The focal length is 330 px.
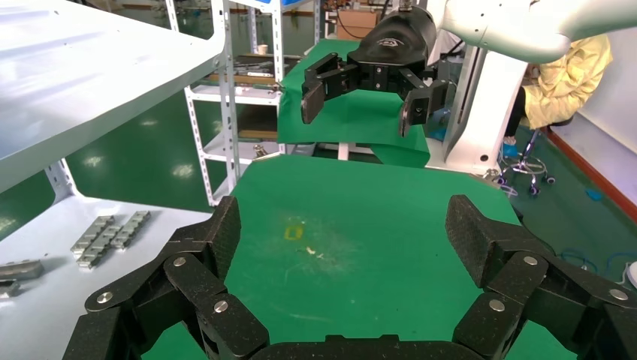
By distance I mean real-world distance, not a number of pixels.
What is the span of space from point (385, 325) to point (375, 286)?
0.066m

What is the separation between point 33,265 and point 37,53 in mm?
399

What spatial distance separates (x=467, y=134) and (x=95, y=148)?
255.0 cm

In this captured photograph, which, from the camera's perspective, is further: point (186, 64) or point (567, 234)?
point (567, 234)

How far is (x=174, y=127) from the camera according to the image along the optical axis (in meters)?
2.770

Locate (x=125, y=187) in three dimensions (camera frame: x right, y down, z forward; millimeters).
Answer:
(-1220, 19, 2040)

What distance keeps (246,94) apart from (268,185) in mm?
889

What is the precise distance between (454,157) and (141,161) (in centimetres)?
206.7

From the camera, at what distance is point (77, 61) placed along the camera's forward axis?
446mm

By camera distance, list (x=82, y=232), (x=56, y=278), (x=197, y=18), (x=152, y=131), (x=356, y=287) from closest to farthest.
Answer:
(x=356, y=287)
(x=56, y=278)
(x=82, y=232)
(x=152, y=131)
(x=197, y=18)

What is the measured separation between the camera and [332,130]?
1.330 metres

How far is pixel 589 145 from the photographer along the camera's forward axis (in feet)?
8.146

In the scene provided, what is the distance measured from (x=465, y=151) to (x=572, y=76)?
32.07 inches

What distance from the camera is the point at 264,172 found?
0.747m

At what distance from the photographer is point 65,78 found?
1.339ft

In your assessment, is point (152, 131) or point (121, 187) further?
point (152, 131)

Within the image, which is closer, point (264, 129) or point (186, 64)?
point (186, 64)

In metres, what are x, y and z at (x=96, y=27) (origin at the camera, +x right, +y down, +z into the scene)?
(-0.363, -0.256, 0.528)

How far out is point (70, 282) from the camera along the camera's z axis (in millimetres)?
604

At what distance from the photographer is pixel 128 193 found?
1986 millimetres

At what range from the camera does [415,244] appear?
1.906ft

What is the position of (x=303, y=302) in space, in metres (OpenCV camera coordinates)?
(-0.023, 0.170, 0.466)

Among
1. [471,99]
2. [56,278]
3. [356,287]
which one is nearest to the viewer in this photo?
[356,287]
